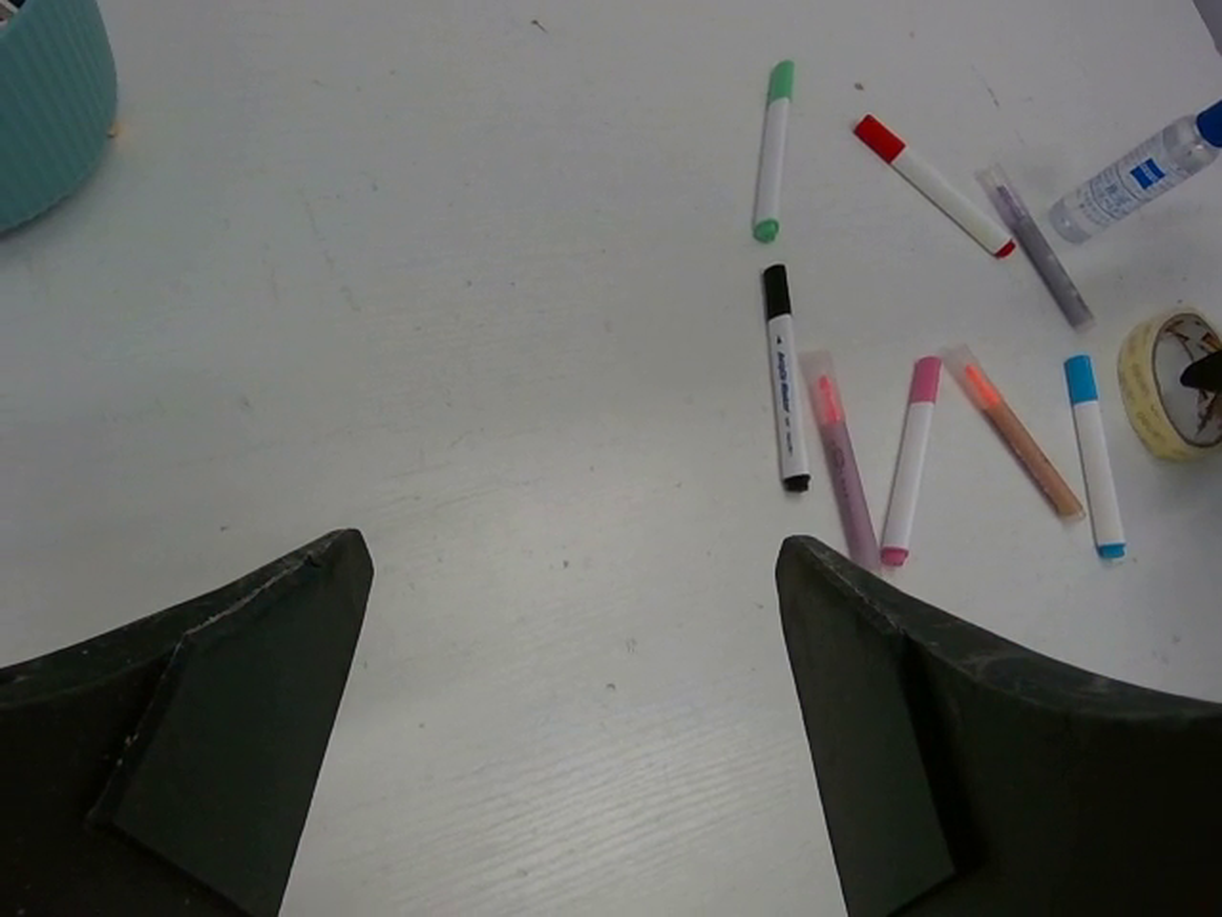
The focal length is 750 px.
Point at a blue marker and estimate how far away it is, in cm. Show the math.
Location: (1083, 392)
Opposite edges: (1077, 355), (1113, 560)
Apparent size = sqrt((1113 - 1077)^2 + (560 - 355)^2) = 208 px
Real size ≈ 12.4 cm
Depth = focal length * real size / apparent size = 750 * 12.4 / 208 = 44.7 cm
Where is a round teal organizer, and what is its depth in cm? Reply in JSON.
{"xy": [58, 62], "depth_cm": 25.1}
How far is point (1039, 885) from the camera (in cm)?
6.6
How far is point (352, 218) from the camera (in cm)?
34.1
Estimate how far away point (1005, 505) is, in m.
0.41
